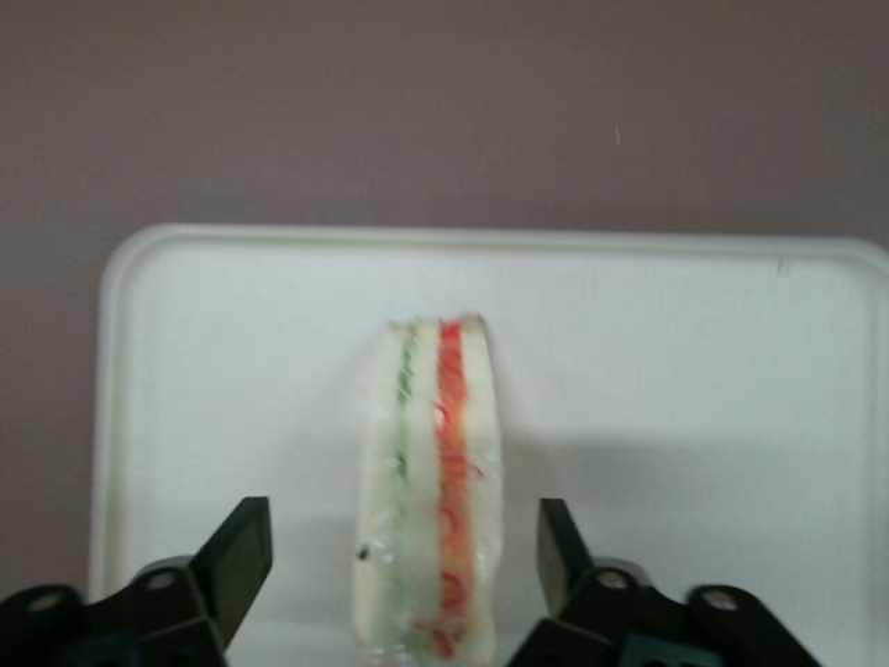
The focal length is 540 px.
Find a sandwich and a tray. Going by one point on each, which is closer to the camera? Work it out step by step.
Sandwich: at (432, 487), depth: about 20.8 cm
Tray: at (667, 388), depth: about 25.7 cm
Depths: 20.8 < 25.7
Closer: sandwich
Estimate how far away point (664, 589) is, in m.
0.254
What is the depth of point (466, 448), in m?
0.213
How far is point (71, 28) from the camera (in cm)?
27.2
